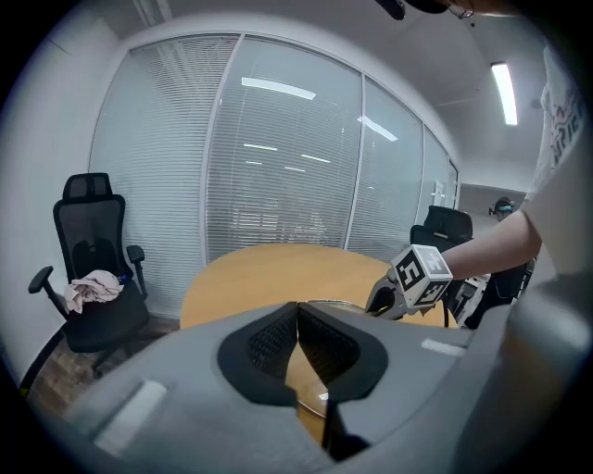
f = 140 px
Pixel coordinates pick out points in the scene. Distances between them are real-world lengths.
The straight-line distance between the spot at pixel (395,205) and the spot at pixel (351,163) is seventy-one centimetres.
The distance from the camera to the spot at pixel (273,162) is eighty-seven centimetres.
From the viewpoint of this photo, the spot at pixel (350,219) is one hundred fifteen centimetres away.
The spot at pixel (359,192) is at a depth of one hundred eleven centimetres.
